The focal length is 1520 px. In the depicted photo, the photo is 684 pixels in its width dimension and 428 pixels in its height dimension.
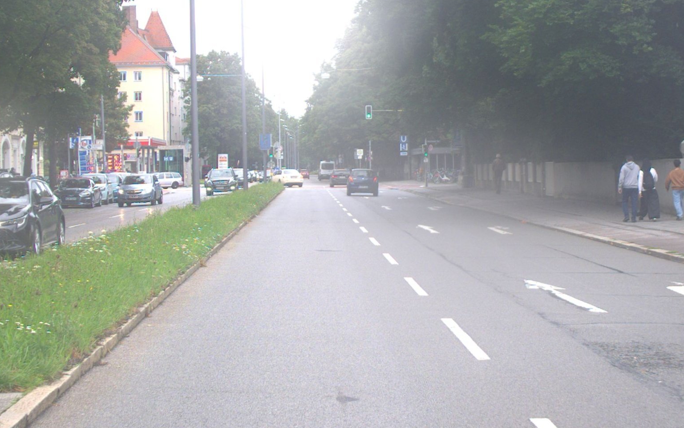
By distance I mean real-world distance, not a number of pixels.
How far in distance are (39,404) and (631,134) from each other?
46627mm

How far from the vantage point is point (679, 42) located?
144ft

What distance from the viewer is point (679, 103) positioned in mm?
44264

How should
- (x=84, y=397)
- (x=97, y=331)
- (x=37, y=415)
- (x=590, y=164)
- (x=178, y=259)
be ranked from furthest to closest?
(x=590, y=164)
(x=178, y=259)
(x=97, y=331)
(x=84, y=397)
(x=37, y=415)

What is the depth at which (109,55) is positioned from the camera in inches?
2714

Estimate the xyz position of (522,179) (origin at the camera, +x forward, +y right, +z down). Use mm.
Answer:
(78846, 9326, -1767)

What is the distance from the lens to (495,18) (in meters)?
49.2

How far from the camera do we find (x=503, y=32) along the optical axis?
170 feet

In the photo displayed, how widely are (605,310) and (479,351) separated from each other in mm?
4202

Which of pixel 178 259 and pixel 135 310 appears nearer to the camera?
pixel 135 310

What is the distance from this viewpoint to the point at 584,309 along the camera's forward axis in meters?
16.4

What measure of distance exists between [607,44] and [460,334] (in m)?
29.3

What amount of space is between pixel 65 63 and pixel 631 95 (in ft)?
76.7

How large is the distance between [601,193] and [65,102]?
2515 centimetres

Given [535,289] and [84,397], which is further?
[535,289]

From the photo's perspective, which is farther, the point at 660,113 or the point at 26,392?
the point at 660,113

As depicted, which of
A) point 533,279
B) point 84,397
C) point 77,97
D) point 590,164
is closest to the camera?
point 84,397

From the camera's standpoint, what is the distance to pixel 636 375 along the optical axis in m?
11.4

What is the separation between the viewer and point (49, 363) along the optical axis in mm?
10150

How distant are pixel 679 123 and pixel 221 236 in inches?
821

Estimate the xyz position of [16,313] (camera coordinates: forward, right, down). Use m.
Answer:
(11.09, -2.37, 0.72)

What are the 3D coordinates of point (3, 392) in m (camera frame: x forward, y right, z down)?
(9.56, -2.12, 1.11)

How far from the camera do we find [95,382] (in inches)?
429
